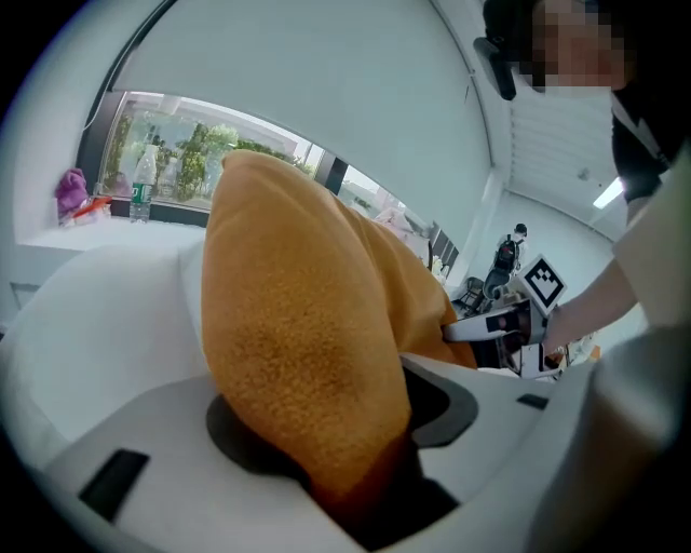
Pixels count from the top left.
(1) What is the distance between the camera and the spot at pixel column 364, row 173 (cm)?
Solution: ~63.6 cm
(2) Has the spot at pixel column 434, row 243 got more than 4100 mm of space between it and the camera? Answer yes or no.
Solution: No
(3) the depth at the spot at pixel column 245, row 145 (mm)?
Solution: ~523 mm
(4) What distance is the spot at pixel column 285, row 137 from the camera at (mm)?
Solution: ~572 mm
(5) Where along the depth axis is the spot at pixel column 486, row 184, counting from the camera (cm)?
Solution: ~195.8 cm
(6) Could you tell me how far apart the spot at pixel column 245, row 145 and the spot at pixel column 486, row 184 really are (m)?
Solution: ~3.226 m
